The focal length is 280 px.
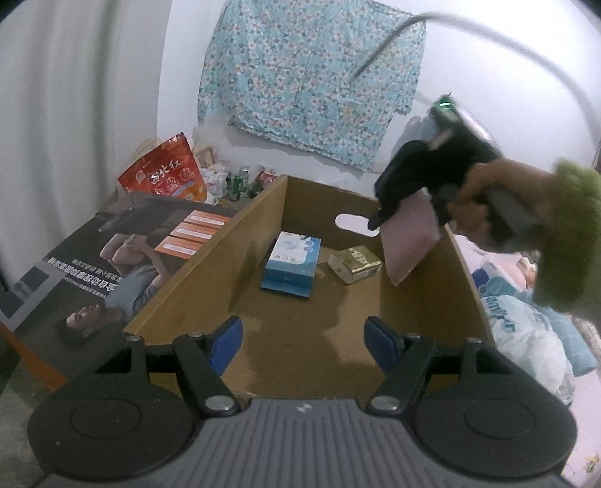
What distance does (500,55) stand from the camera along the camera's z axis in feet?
4.41

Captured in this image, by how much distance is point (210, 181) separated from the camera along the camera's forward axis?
1648 mm

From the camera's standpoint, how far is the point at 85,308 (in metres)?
0.32

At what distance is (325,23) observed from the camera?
4.582ft

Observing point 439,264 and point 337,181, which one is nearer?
point 439,264

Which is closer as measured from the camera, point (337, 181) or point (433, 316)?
point (433, 316)

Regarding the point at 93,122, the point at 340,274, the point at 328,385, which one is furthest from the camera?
the point at 93,122

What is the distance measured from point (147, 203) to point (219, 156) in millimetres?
1429

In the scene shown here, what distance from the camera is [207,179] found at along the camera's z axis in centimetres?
165.3

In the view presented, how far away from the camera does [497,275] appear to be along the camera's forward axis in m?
0.39

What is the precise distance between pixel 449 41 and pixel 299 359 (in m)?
2.23

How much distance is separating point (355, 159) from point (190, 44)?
1.40 m

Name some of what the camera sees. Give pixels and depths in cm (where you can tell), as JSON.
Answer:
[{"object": "large printed carton", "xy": [113, 263], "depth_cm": 42.0}, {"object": "gold pack", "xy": [355, 263], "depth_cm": 42.6}, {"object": "open cardboard box", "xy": [210, 259], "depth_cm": 27.0}, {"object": "pink cloth", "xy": [409, 240]}, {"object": "blue-and-white tissue pack", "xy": [291, 263], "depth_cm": 39.7}, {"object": "red snack bag", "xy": [165, 176], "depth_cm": 127.7}]

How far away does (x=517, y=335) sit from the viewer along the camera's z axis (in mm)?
231

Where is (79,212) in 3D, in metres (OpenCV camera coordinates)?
(-1.148, -0.207, 1.077)

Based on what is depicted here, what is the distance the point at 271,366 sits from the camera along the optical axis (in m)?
0.29

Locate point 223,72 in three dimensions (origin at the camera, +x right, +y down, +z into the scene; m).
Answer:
(-0.564, -1.251, 1.589)

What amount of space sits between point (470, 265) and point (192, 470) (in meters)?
0.64
